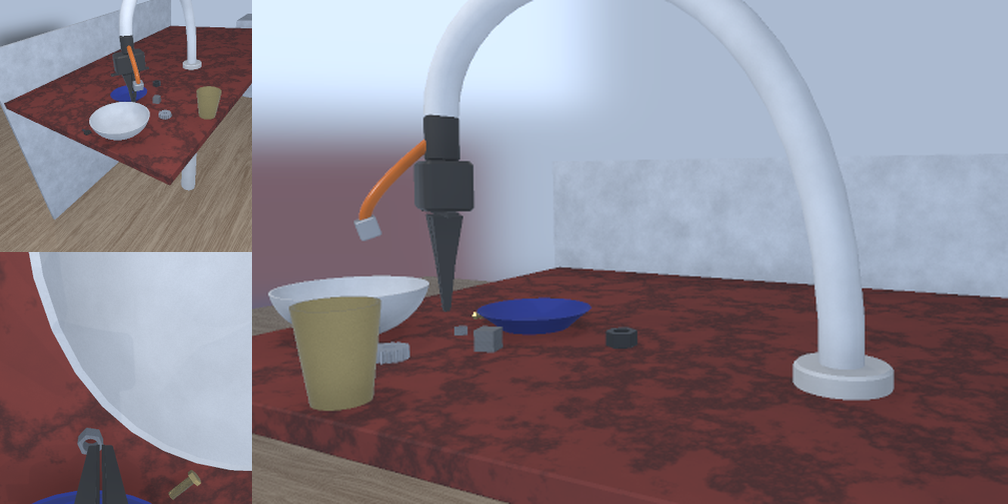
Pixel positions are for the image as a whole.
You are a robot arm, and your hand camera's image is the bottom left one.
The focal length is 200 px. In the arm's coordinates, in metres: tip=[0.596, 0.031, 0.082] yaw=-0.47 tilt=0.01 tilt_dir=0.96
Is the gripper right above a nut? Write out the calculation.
Nut: pixel (89, 435)
Going straight down, the gripper lands at: (100, 419)
Error right in the picture ≈ -0.008 m
Error up in the picture ≈ -0.007 m
Picture right, in the arm's axes = (cos(yaw), sin(yaw)) = (cos(-0.47), sin(-0.47)) = (0.892, -0.453)
Picture up, in the arm's axes = (-sin(yaw), cos(yaw)) = (0.453, 0.892)
Move = error right × picture right + error up × picture up = -0.008 × (0.892, -0.453) + (-0.007) × (0.453, 0.892) = (-0.010, -0.003) m
Target = tip + move = (0.596, 0.031) + (-0.010, -0.003) = (0.586, 0.028) m
Distance to move = √((-0.010)² + (-0.003)²) = 0.010 m
Lined up (within 0.02 m)? 0.010 < 0.02, so yes
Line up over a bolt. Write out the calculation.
Bolt: pixel (185, 485)
Going straight down, the gripper lands at: (100, 419)
Error right in the picture ≈ 0.067 m
Error up in the picture ≈ -0.056 m
Picture right, in the arm's axes = (cos(yaw), sin(yaw)) = (cos(-0.47), sin(-0.47)) = (0.892, -0.453)
Picture up, in the arm's axes = (-sin(yaw), cos(yaw)) = (0.453, 0.892)
Move = error right × picture right + error up × picture up = 0.067 × (0.892, -0.453) + (-0.056) × (0.453, 0.892) = (0.034, -0.080) m
Target = tip + move = (0.596, 0.031) + (0.034, -0.080) = (0.630, -0.049) m
Distance to move = √(0.034² + (-0.080)²) = 0.087 m
Lined up before the move (within 0.02 m)? 0.087 ≥ 0.02, so no
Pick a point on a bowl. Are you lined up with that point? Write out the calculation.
Bowl: pixel (206, 309)
Going straight down, the gripper lands at: (100, 419)
Error right in the picture ≈ 0.063 m
Error up in the picture ≈ 0.078 m
Picture right, in the arm's axes = (cos(yaw), sin(yaw)) = (cos(-0.47), sin(-0.47)) = (0.892, -0.453)
Picture up, in the arm's axes = (-sin(yaw), cos(yaw)) = (0.453, 0.892)
Move = error right × picture right + error up × picture up = 0.063 × (0.892, -0.453) + 0.078 × (0.453, 0.892) = (0.092, 0.041) m
Target = tip + move = (0.596, 0.031) + (0.092, 0.041) = (0.688, 0.072) m
Distance to move = √(0.092² + 0.041²) = 0.101 m
Lined up (within 0.02 m)? 0.101 ≥ 0.02, so no
